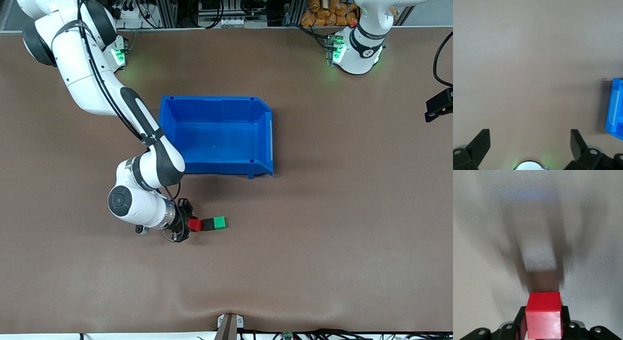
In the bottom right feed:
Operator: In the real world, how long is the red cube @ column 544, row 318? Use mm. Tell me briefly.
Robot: Around 48 millimetres, longest side.
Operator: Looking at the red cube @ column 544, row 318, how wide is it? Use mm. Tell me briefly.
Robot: 34 millimetres wide.
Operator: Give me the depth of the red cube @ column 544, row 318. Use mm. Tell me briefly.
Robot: 137 millimetres.
